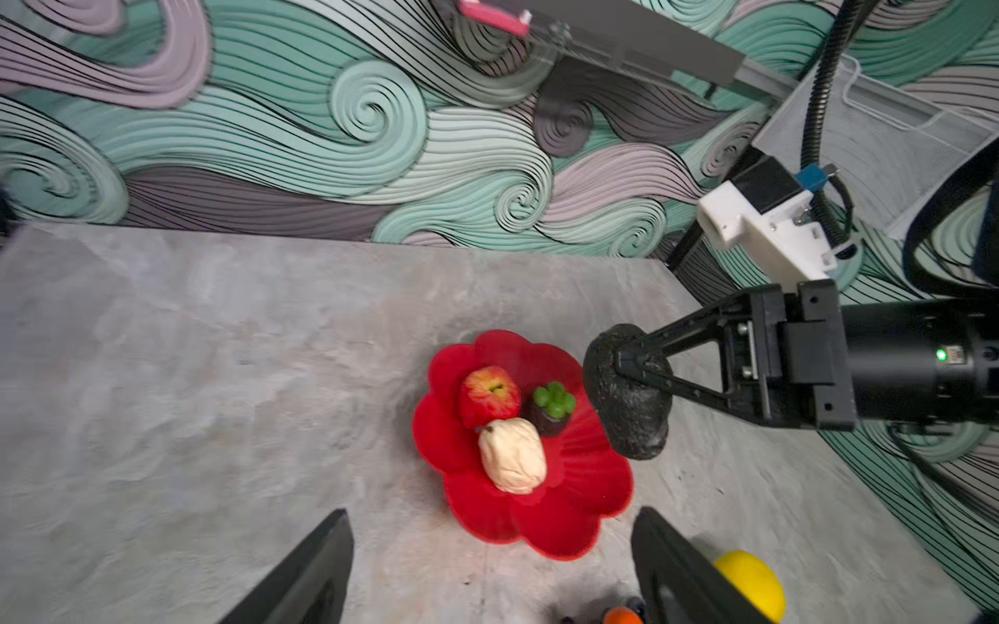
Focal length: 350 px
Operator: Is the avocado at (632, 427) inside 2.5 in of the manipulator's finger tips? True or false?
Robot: False
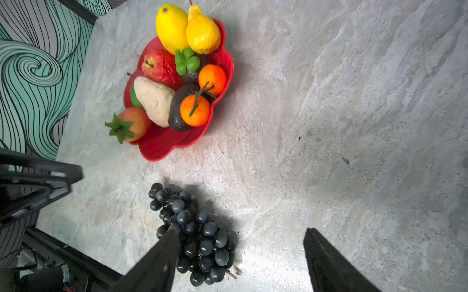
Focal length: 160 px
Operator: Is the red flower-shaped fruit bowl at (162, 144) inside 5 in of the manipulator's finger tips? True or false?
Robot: False
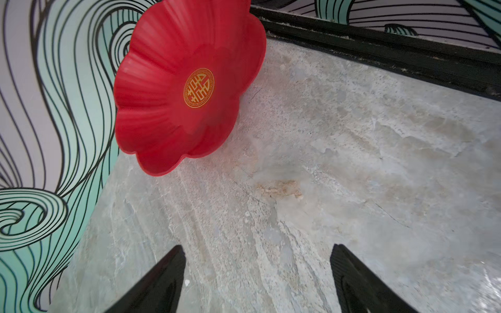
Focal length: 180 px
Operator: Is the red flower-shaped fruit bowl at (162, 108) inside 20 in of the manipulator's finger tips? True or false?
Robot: True
